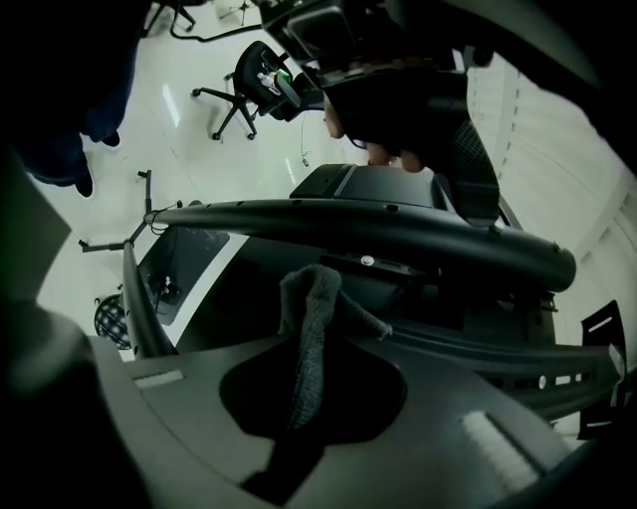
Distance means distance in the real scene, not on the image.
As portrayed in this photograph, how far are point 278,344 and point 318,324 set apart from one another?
3.0cm

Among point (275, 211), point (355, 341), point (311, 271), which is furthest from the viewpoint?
point (275, 211)

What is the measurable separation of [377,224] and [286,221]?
8.5 cm

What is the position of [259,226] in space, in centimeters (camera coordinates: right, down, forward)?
(-6.5, -3.2, 15.4)

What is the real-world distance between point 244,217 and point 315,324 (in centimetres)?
13.8

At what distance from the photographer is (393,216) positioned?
4.85 inches

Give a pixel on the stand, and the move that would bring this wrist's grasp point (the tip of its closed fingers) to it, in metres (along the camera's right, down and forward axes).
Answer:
(398, 231), offset (0.076, -0.074, 0.015)

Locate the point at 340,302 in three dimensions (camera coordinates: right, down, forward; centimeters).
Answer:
(1.6, 3.7, 11.3)

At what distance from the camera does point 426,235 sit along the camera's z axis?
0.116 meters

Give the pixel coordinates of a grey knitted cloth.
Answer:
(311, 308)

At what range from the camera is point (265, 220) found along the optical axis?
14.9 cm

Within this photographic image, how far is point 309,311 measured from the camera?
0.322 feet

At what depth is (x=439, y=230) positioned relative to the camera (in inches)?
4.46

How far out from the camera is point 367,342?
75mm

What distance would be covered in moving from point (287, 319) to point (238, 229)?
124 millimetres

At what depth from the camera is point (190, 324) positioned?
0.611 ft

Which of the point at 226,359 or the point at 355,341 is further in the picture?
the point at 355,341

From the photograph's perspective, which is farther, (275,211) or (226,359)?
(275,211)

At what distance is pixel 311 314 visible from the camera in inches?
3.79
